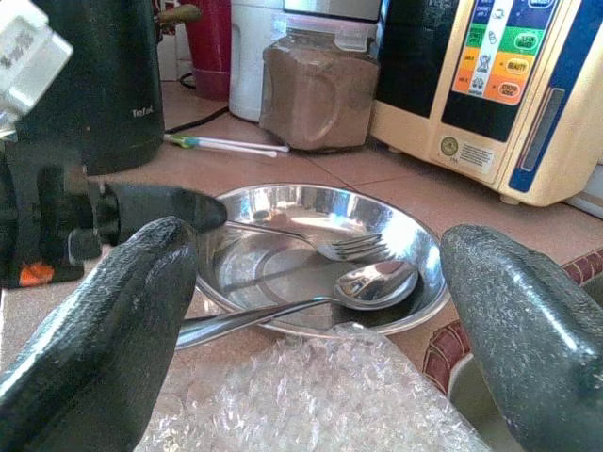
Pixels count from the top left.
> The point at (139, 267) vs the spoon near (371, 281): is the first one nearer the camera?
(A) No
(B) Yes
(B) Yes
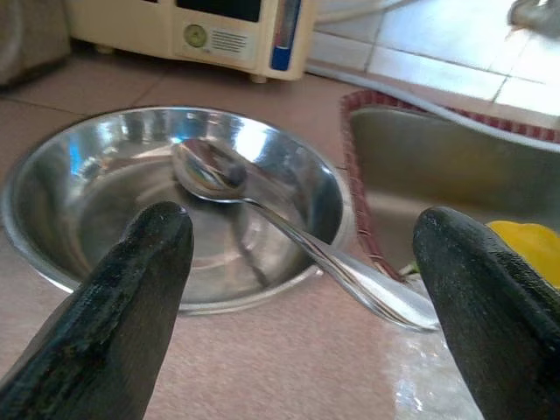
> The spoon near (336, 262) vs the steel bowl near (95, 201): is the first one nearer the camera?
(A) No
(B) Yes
(B) Yes
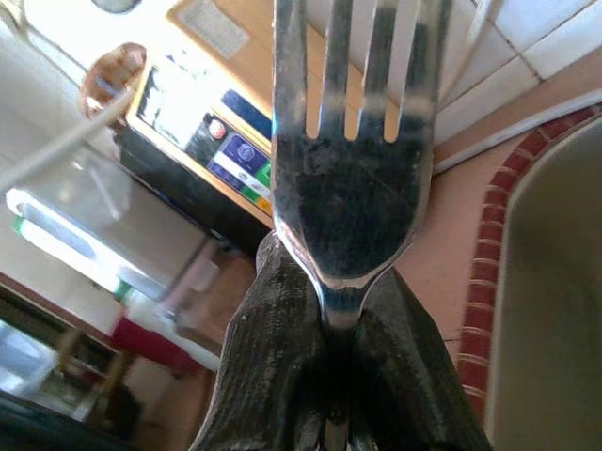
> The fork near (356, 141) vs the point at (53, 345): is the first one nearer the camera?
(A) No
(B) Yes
(B) Yes
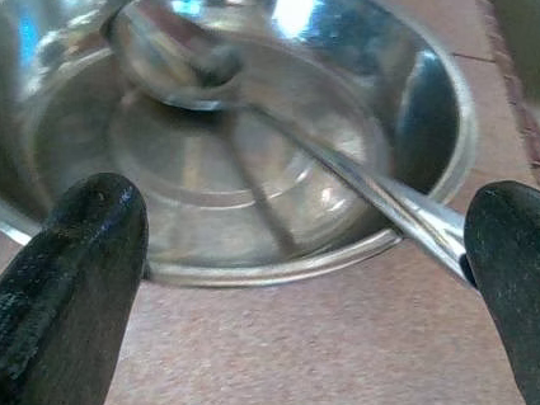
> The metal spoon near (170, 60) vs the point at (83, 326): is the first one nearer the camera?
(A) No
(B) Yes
(A) No
